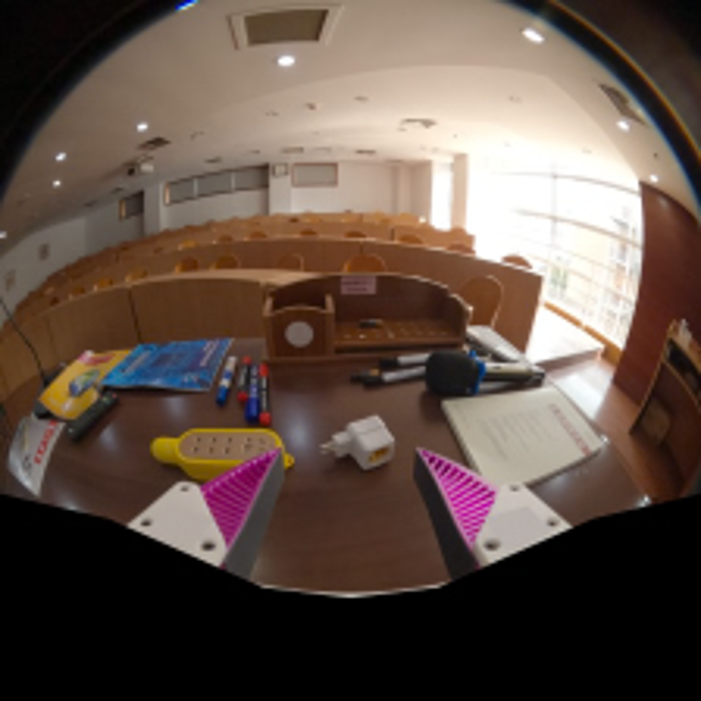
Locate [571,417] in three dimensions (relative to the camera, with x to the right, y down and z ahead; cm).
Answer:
(37.8, 11.7, 34.1)

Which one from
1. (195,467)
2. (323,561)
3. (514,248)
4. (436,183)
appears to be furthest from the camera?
(436,183)

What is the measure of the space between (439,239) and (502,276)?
1649 millimetres

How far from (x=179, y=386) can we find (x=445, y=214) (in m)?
6.470

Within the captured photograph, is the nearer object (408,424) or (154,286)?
(408,424)

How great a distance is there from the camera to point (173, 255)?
9.847 feet

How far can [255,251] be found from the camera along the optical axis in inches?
112.67

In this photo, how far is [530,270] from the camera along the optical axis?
1926mm

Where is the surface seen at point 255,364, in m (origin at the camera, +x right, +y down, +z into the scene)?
(-0.179, 0.028, 0.491)

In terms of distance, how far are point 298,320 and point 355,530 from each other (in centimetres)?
35.3

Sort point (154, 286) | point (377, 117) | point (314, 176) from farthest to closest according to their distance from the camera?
point (314, 176) > point (377, 117) > point (154, 286)

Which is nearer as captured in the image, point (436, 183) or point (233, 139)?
point (233, 139)

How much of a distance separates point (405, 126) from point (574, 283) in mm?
3441

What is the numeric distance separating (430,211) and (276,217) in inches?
133.53

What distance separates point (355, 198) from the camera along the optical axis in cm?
615.4

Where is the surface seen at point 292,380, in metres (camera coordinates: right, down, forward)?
(-0.101, 0.053, 0.465)

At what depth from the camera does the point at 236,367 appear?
0.493 m

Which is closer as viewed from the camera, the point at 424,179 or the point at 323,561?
the point at 323,561

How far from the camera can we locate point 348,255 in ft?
8.672

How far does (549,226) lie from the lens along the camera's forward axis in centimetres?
325.6

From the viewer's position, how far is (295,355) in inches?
19.88

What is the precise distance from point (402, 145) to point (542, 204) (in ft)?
8.920

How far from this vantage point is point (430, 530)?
0.224 metres
